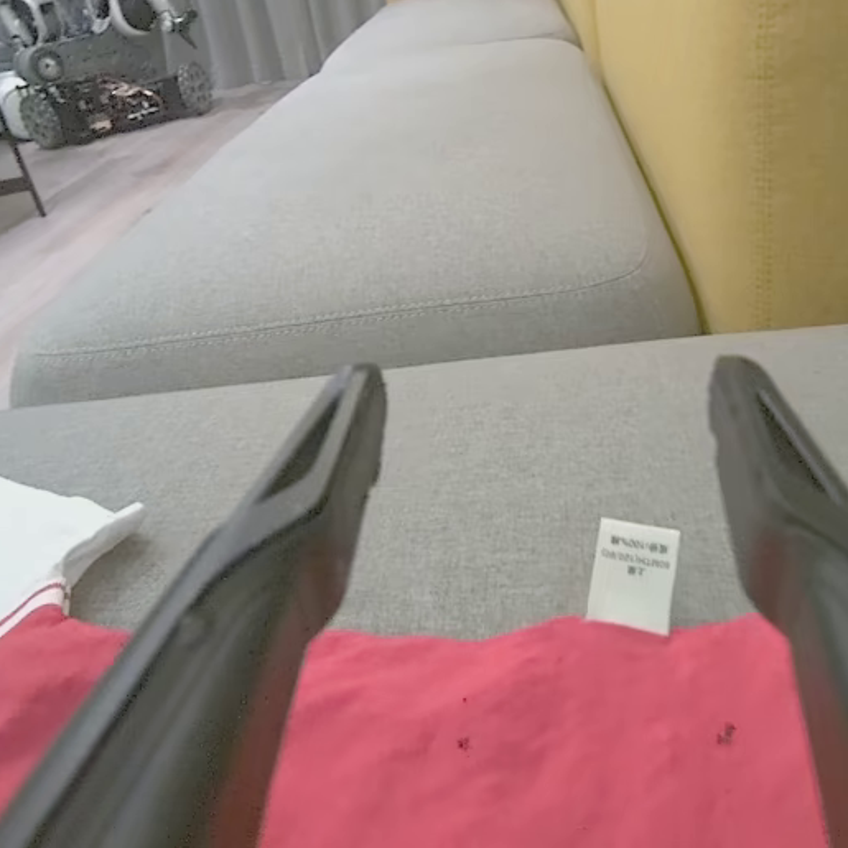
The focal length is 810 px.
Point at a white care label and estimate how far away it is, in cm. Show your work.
Position in the image: (634, 547)
Edges: (627, 624), (642, 523)
Span in the image = √((642 − 627)² + (624 − 523)²) = 102 px
Actual span ≈ 3.1 cm
Depth = focal length × actual span / span in the image = 810 × 3.1 / 102 = 24.6 cm
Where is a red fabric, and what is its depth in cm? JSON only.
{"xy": [575, 731], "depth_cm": 22.3}
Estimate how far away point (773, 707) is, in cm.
22.3
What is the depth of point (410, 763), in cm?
22.0
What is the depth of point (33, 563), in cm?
31.8
